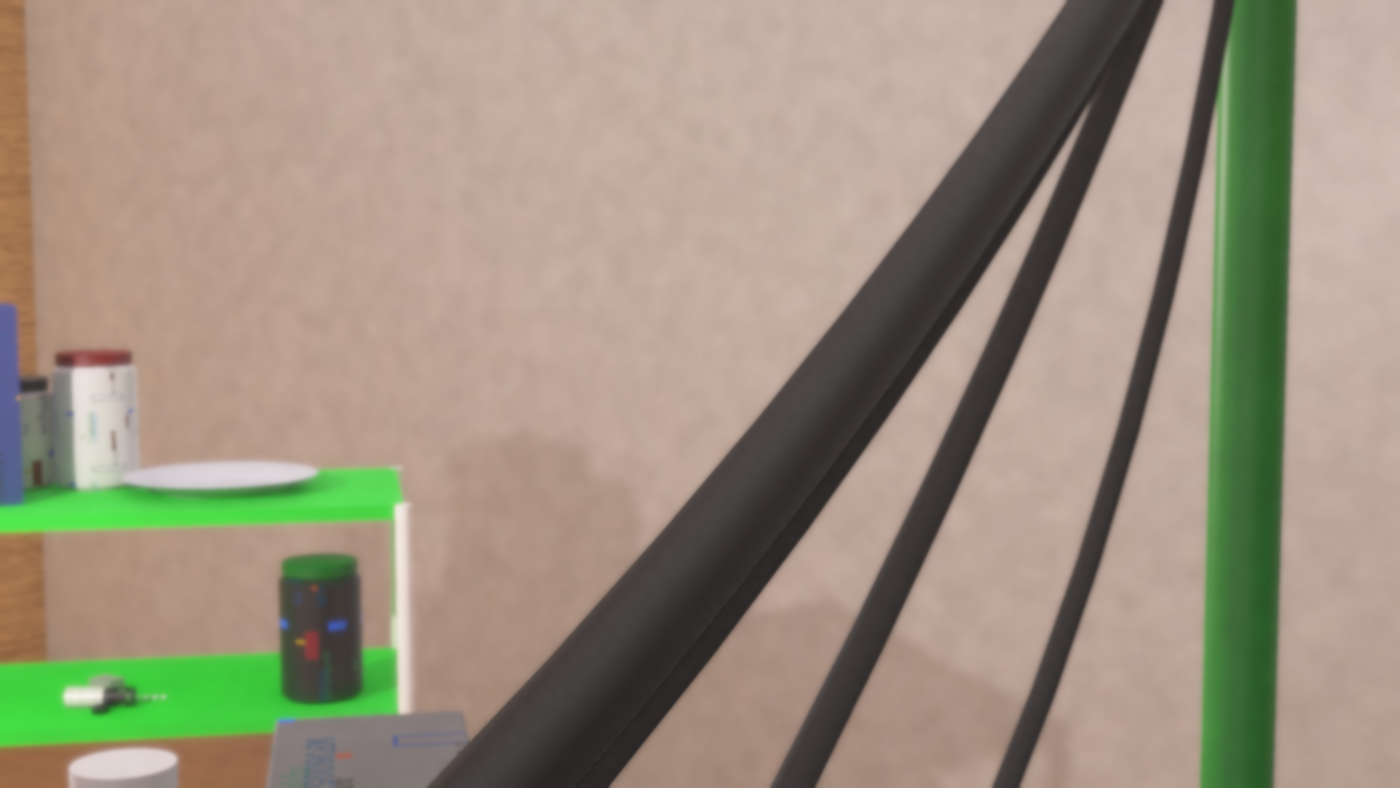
**distance camera the spot at pixel (x=728, y=586)
Measure in cm. Just the number.**
22.2

**Could you estimate how far the spot at pixel (x=663, y=549) is from the camera (cm)? Just the number.**
22.0

**What's the depth to the spot at pixel (x=655, y=624) (cm)? Just the number.**
21.1

**How far is the spot at pixel (x=685, y=146) beyond the spot at pixel (x=281, y=737) as seen from the camera (cm)? Just the number.**
297.1

**please estimate depth for the spot at pixel (x=810, y=782)
Measure in cm. Just the number.**
24.9

